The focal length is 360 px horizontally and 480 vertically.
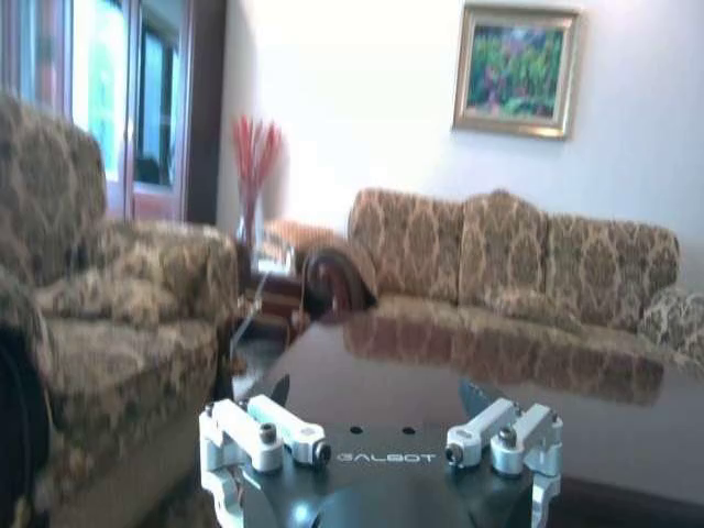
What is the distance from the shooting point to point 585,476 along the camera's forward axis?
1.799 ft

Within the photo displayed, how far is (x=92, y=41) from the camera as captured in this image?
2.567 meters

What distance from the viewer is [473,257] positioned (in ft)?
7.577

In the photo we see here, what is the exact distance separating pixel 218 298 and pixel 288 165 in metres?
1.629

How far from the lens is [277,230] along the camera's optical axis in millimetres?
2329

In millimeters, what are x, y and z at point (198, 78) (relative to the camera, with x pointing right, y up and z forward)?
(-1102, 980, 2477)

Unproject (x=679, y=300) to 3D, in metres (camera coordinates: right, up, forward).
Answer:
(1.797, -0.148, 1.966)

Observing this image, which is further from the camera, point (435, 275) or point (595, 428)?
point (435, 275)

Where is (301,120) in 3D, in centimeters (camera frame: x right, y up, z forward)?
(-42.2, 84.5, 275.4)

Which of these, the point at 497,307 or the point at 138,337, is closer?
the point at 138,337

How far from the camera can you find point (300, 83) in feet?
8.981

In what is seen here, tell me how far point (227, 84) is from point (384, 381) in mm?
2610

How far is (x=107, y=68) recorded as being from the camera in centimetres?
255.3

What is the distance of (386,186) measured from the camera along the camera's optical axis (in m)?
2.695

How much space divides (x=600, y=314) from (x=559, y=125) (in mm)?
1018

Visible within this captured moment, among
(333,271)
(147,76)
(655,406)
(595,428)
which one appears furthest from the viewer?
(147,76)

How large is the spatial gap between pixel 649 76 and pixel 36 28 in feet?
14.260

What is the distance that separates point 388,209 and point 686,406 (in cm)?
170.9

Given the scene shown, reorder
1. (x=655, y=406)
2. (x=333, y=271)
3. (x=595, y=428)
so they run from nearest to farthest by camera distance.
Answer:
(x=595, y=428)
(x=655, y=406)
(x=333, y=271)

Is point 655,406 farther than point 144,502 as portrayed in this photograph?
No

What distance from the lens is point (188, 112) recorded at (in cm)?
242.3

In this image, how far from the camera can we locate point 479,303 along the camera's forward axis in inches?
88.62

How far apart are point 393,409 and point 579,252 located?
2.057 metres
